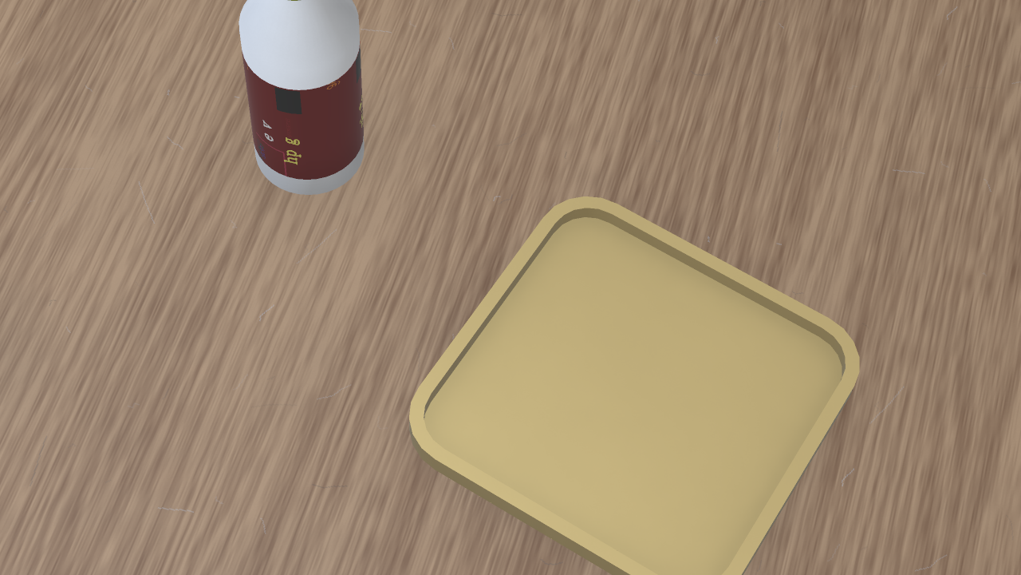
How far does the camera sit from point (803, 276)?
1017mm

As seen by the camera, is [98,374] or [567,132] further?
[567,132]

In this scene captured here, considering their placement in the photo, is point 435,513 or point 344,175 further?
point 344,175

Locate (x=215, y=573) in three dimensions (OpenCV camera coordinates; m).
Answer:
(-0.142, 0.137, 0.920)

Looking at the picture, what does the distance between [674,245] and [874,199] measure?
120mm

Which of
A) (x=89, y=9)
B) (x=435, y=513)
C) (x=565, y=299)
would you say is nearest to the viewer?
(x=435, y=513)

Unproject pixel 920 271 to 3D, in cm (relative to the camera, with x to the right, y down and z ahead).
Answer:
(21.9, -0.9, 102.2)

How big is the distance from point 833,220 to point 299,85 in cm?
30.1

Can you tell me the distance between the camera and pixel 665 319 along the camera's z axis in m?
1.00

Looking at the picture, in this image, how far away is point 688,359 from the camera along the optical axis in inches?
38.81

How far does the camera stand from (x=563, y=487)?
94.7 cm

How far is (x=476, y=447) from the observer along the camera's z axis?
3.136 ft

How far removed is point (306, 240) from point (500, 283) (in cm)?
10.8

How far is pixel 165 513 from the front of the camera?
934mm

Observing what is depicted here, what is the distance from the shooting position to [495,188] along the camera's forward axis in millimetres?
1037

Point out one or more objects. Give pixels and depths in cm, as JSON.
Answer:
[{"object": "tray", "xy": [634, 395], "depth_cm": 97.4}]

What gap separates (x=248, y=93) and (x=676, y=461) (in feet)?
0.94

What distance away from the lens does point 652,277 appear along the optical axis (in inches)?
39.75
